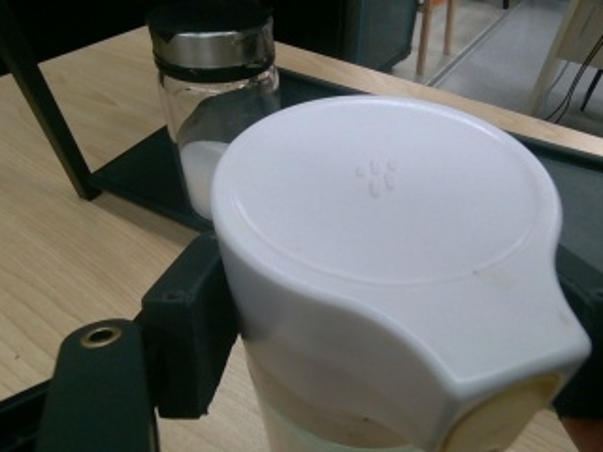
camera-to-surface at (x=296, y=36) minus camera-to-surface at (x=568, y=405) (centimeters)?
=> 125.7 centimetres
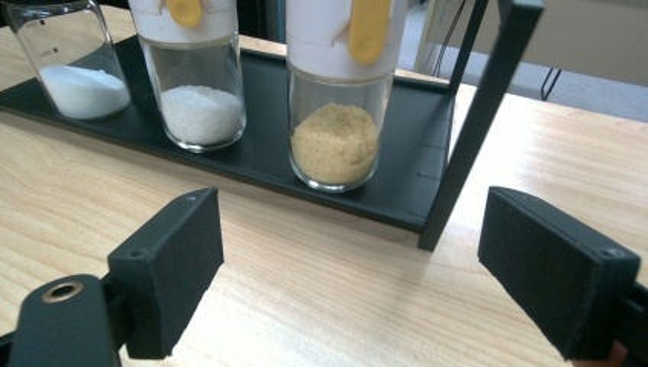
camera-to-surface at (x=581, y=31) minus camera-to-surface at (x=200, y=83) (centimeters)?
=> 91.6 centimetres
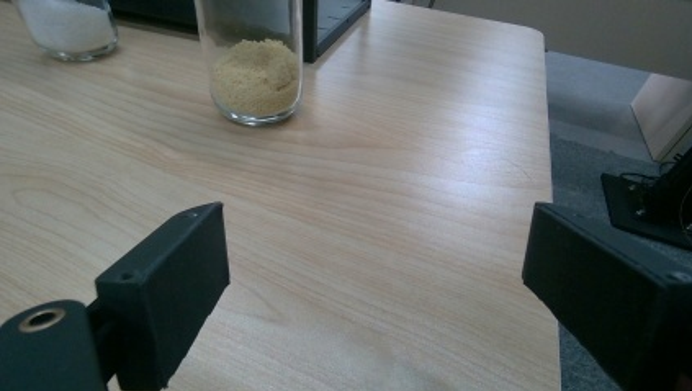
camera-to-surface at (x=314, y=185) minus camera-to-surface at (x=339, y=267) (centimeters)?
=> 3.9 centimetres
